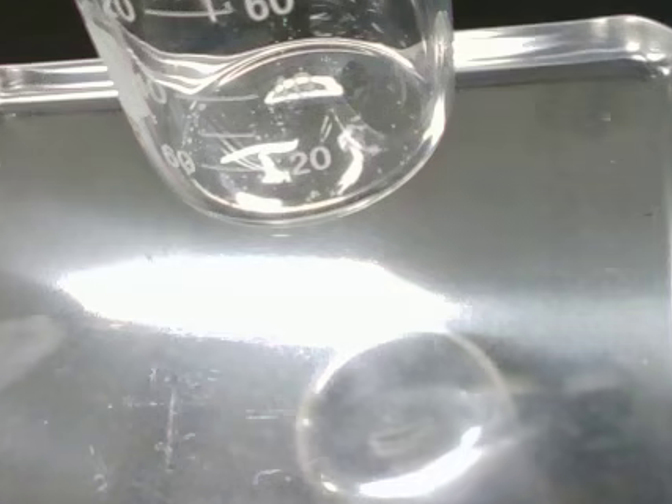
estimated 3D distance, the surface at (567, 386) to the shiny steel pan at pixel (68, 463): 90 mm.
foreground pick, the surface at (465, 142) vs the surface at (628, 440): The surface at (628, 440).
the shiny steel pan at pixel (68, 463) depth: 176 mm.
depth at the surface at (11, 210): 225 mm.
